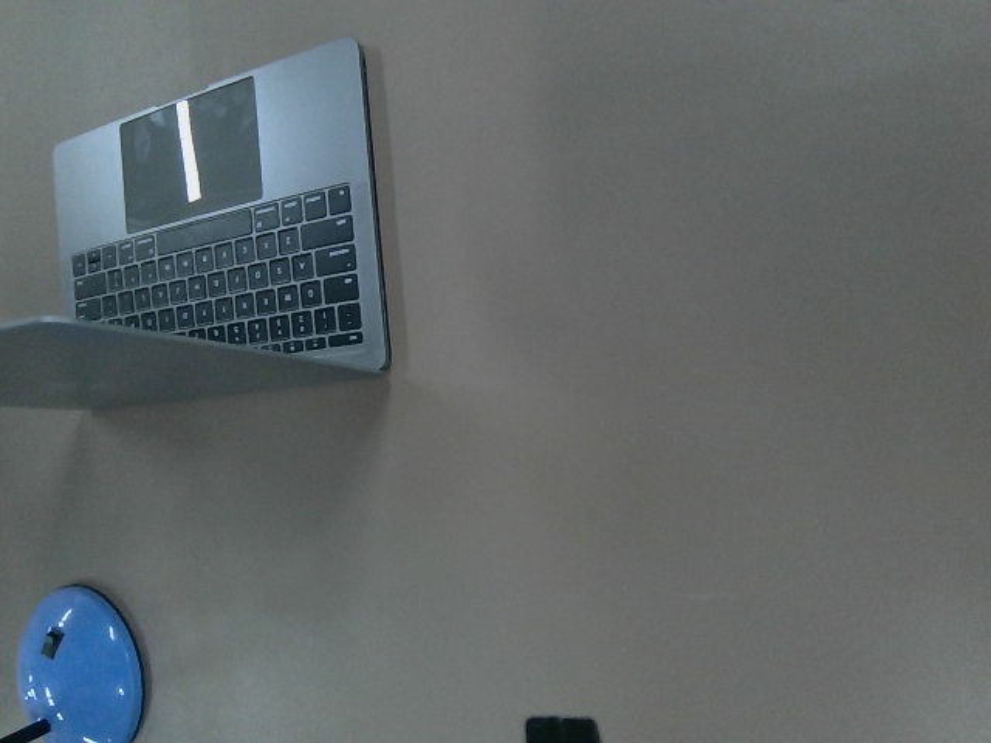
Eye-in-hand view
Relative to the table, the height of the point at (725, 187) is 0.0 centimeters.
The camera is 37.1 centimeters above the table.
